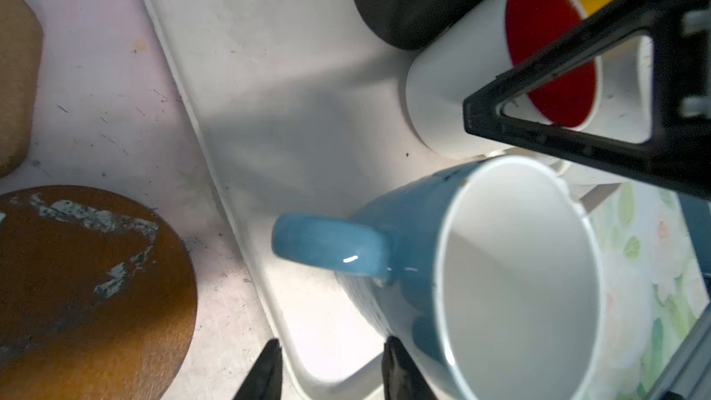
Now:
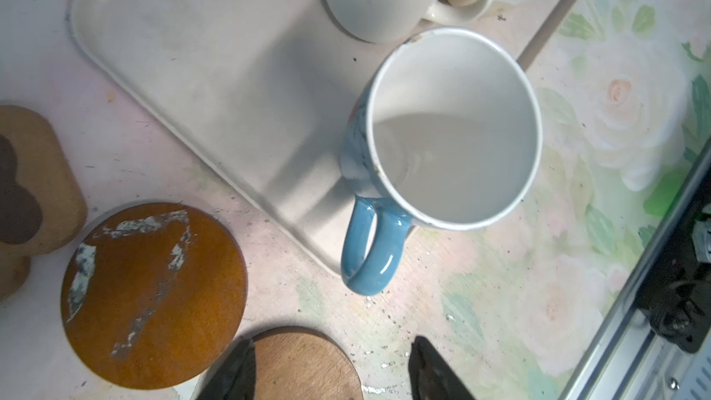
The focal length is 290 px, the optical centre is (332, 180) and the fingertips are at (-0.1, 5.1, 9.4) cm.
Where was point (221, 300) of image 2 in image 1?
[140, 366]
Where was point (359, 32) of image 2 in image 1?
[423, 132]
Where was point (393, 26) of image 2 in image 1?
[458, 145]
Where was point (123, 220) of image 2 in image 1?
[68, 198]
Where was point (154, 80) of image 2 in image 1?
[199, 60]
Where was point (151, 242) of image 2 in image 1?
[89, 246]
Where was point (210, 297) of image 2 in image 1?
[128, 356]
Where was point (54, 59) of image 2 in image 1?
out of view
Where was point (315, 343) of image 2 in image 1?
out of view
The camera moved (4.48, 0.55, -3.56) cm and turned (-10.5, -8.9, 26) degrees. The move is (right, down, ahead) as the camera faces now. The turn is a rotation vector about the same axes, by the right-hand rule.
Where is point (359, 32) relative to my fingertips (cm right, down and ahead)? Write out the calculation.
In image 1: (423, 132)
Lens distortion: small
Corrected for the turn = (423, 132) rotated by (10.5, 8.9, -26) degrees = (434, 21)
Parallax in x = 434 - 359 = 75 px
Pixels from centre = 434 - 332 = 102 px
Depth = (focal length × move right - pixels from centre × move ahead) / parallax = (290 × 4.48 - 102 × (-3.56)) / 75 = (1299.2 - (-363.12)) / 75 = 1662.32 / 75 = 22.2 cm
Right of the camera ≈ 2.1 cm
Down from the camera ≈ -10.6 cm
Offset = (right, down, depth) - fingertips = (2.1, -10.6, 22.2) - (-0.1, 5.1, 9.4) = (2.2, -15.7, 12.8) cm
Between the fingers? no
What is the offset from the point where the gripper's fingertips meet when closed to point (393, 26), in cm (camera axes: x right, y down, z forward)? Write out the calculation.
In image 1: (458, 145)
Lens distortion: small
Corrected for the turn = (458, 145) rotated by (10.5, 8.9, -26) degrees = (478, 14)
Parallax in x = 478 - 393 = 85 px
Pixels from centre = 478 - 332 = 146 px
Depth = (focal length × move right - pixels from centre × move ahead) / parallax = (290 × 4.48 - 146 × (-3.56)) / 85 = (1299.2 - (-519.76)) / 85 = 1818.96 / 85 = 21.4 cm
Right of the camera ≈ 4.5 cm
Down from the camera ≈ -10.6 cm
Offset = (right, down, depth) - fingertips = (4.5, -10.6, 21.4) - (-0.1, 5.1, 9.4) = (4.6, -15.7, 12.0) cm
Between the fingers? no
